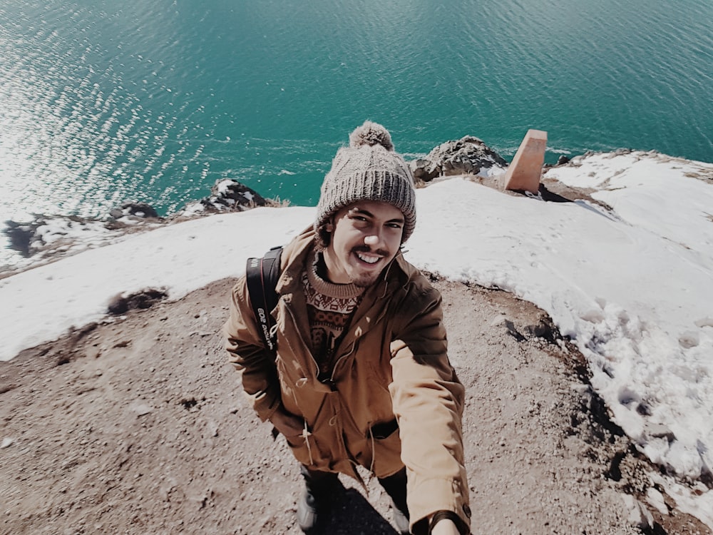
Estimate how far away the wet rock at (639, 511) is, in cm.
345.5
